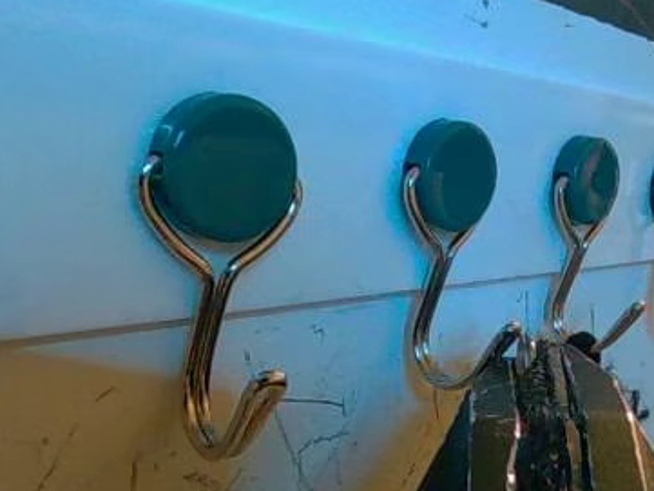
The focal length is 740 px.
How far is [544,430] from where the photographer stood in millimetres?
83

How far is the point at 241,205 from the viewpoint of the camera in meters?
0.091

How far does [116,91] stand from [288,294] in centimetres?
3.6

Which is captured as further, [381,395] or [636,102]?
[636,102]

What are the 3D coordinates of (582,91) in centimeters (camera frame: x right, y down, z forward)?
(5.1, -3.1, 14.3)

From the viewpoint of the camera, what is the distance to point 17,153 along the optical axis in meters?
0.079

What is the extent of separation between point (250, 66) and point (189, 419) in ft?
0.151

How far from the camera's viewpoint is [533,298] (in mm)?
145

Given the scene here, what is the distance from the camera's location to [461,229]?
4.64 inches

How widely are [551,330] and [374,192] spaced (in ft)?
0.202

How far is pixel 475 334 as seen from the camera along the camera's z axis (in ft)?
0.441

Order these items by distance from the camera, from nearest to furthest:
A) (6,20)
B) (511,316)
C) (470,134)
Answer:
(6,20)
(470,134)
(511,316)

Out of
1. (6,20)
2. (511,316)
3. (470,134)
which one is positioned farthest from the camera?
(511,316)

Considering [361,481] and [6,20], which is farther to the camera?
[361,481]

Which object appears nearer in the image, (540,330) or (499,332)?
(499,332)

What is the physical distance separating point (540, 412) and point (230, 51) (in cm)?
5.8

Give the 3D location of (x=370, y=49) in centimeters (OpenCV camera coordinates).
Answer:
(0.7, -2.8, 10.7)

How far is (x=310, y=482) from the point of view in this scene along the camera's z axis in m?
0.116

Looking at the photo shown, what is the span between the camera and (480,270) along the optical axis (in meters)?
0.131

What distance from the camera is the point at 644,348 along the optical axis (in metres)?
0.181

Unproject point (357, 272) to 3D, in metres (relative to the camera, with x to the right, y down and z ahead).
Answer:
(0.005, 0.004, 0.112)

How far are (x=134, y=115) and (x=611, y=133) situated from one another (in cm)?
10.6

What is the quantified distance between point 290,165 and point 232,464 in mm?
43
